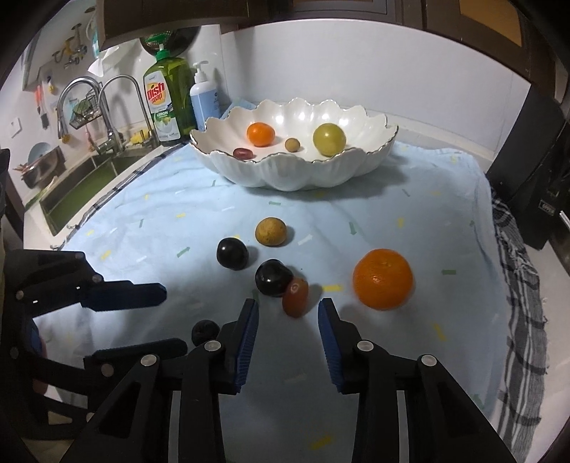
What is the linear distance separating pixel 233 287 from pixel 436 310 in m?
0.161

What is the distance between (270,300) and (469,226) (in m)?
0.243

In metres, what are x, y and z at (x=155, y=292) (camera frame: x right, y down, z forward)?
(-0.083, 0.029, 0.118)

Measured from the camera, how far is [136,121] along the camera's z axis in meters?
0.561

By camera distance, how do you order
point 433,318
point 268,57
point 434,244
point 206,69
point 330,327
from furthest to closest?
point 206,69, point 268,57, point 434,244, point 433,318, point 330,327

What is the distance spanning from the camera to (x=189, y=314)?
152mm

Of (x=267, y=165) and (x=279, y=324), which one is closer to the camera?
(x=279, y=324)

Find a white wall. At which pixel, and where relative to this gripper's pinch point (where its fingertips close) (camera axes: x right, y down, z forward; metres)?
(320, 67), offset (0.059, -0.364, 0.175)

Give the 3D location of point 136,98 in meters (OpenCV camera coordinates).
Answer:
(-0.510, -0.495, 0.481)

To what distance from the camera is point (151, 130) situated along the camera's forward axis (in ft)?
1.482

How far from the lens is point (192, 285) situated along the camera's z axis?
169 mm

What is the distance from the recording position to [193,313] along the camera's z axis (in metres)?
0.152

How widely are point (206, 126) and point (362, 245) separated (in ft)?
0.945

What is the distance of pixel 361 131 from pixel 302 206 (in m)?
0.186

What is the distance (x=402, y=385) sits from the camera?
0.061m

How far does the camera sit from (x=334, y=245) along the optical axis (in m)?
0.189

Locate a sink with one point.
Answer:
(71, 192)

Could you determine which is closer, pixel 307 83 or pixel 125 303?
pixel 125 303

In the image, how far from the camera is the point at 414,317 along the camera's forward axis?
136mm
